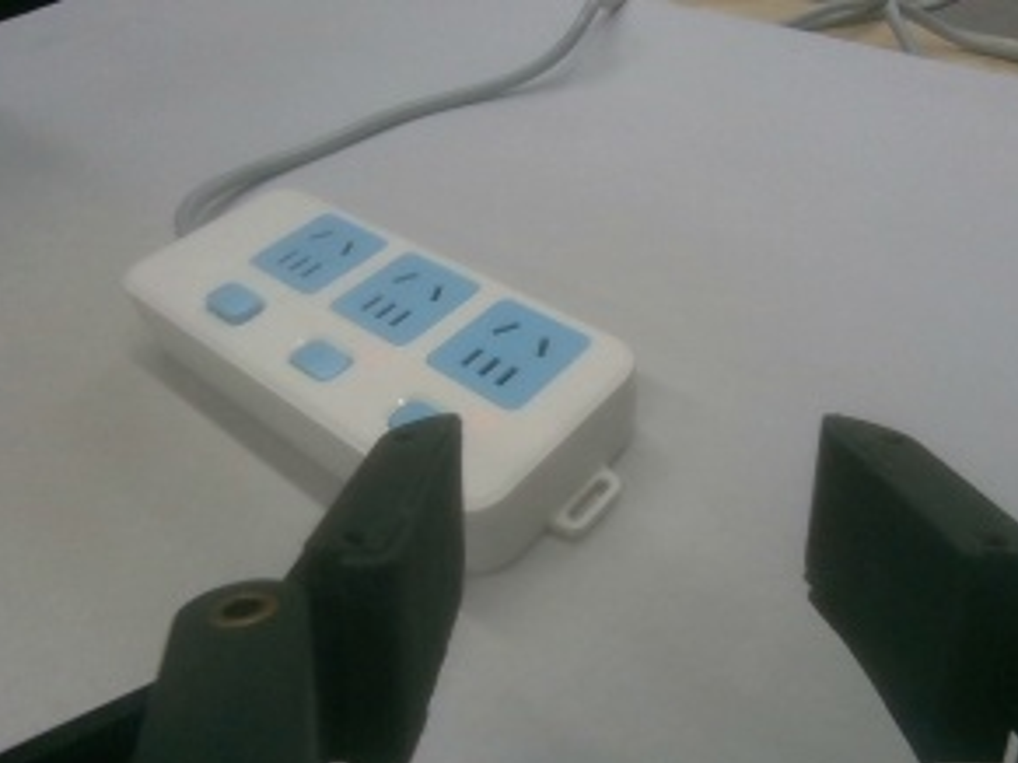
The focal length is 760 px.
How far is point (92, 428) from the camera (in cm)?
24.3
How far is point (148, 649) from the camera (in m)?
0.190
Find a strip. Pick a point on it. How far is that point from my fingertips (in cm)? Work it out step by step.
Where the fingertips would meet: pixel (629, 464), depth ≈ 11.2 cm
Strip: pixel (390, 358), depth ≈ 21.1 cm
Forward = object depth − fingertip depth = 21.1 − 11.2 = 9.9 cm
Right of the fingertips ≈ -5.8 cm
Down from the fingertips ≈ -2.3 cm
Distance = √(forward² + right² + down²) = √(9.9² + (-5.8)² + (-2.3)²) = 11.7 cm
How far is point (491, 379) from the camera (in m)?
0.203
